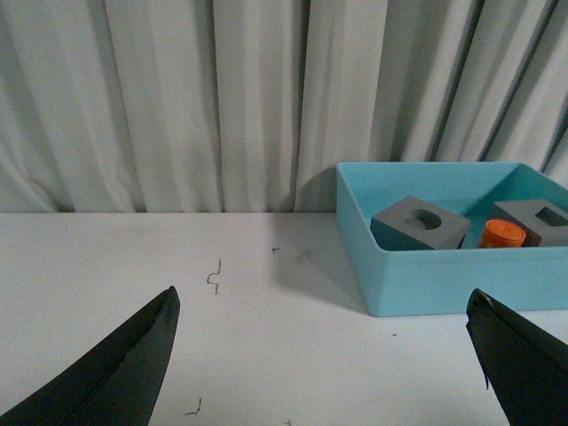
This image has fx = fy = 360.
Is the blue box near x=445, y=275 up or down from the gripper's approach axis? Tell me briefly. You'd move down.
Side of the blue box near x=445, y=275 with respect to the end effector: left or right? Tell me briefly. Confirmed: right.
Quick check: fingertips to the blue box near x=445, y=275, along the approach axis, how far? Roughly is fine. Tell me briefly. 22 cm.
